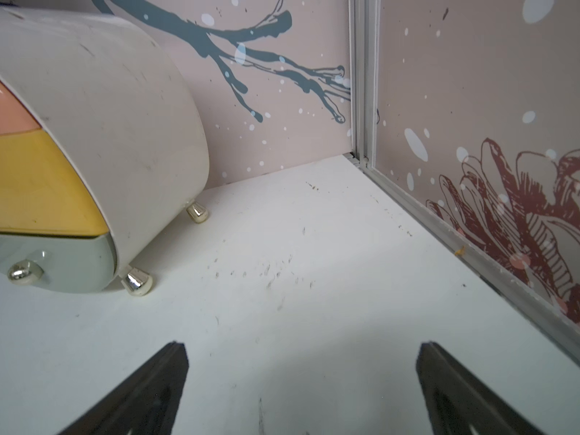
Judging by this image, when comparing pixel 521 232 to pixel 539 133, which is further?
pixel 521 232

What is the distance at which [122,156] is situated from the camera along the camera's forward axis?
216 millimetres

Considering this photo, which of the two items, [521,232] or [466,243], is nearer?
[521,232]

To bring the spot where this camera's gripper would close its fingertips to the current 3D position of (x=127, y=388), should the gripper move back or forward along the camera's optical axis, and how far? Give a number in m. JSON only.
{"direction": "back", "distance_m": 0.021}

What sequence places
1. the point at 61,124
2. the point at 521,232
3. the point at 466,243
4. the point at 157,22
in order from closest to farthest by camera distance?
the point at 61,124, the point at 521,232, the point at 466,243, the point at 157,22

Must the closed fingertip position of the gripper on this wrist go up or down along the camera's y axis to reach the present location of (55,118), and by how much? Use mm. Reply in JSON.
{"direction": "up", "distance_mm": 113}

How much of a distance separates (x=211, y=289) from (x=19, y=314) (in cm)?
22.2

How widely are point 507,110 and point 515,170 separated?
0.06 metres

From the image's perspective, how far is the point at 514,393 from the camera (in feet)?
0.51

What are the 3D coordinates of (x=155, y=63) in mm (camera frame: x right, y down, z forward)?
(-143, -154, 266)

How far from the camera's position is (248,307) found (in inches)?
9.70

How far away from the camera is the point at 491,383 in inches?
6.42

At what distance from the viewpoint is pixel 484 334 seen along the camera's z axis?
18.8cm

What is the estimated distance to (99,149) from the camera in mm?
197

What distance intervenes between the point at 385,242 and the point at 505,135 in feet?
0.52

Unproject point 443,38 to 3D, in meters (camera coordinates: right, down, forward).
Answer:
(0.185, -0.201, 0.284)

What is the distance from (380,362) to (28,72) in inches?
12.21

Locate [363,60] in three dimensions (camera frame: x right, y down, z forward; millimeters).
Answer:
(135, -267, 437)

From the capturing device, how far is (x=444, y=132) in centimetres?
32.1

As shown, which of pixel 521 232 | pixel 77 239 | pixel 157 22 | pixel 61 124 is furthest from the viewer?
pixel 157 22

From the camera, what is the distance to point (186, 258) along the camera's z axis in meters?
0.32

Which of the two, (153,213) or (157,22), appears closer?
(153,213)

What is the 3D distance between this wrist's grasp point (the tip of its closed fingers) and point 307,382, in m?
0.11

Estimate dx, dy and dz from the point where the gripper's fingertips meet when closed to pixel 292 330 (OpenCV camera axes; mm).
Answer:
(-2, 44, 124)

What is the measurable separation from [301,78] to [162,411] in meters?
0.51

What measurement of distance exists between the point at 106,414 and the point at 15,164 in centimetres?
20.4

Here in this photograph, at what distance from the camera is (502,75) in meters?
0.23
